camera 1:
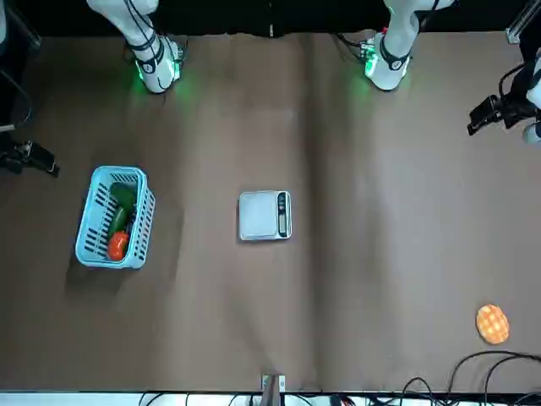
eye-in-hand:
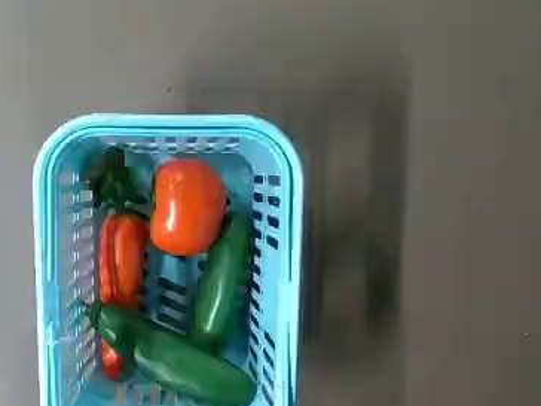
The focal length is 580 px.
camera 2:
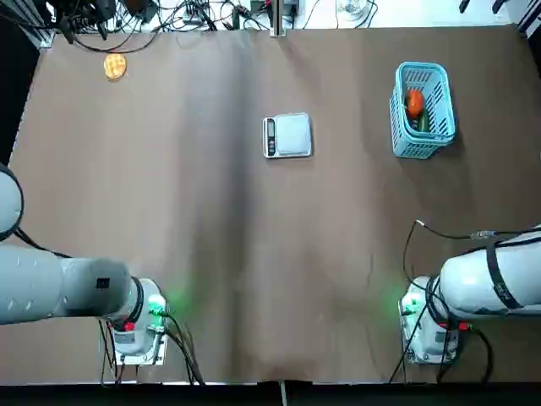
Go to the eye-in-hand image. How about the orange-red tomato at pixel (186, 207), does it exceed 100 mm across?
Nope.
